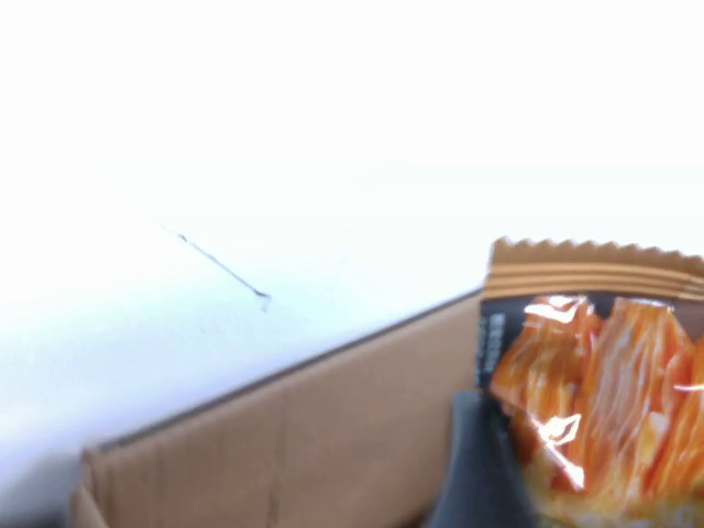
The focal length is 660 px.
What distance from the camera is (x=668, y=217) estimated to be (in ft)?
1.680

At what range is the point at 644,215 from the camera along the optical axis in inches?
19.15

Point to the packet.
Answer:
(600, 364)

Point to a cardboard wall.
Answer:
[298, 439]
